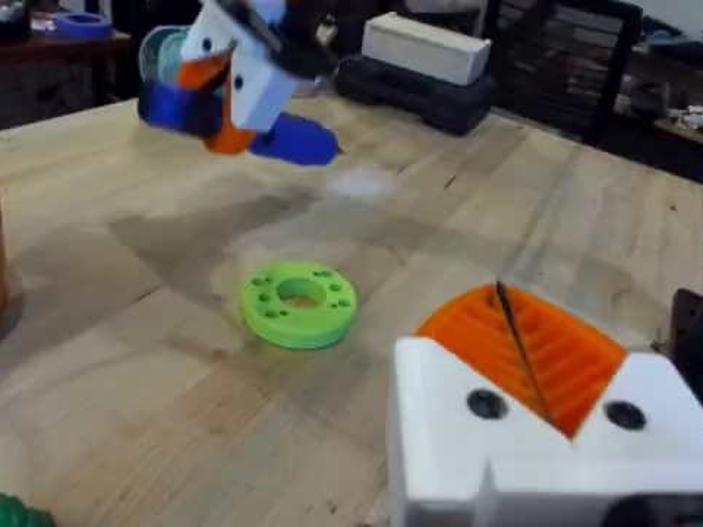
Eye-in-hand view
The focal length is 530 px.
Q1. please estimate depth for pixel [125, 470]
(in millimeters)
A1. approx. 301 millimeters

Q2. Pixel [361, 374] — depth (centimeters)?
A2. approx. 38.7 centimeters

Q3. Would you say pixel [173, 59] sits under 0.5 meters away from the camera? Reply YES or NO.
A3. NO

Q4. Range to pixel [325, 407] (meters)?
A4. approx. 0.357 meters

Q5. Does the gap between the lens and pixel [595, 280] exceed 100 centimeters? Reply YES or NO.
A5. NO

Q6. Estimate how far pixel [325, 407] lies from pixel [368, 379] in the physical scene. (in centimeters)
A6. approx. 4.2 centimeters

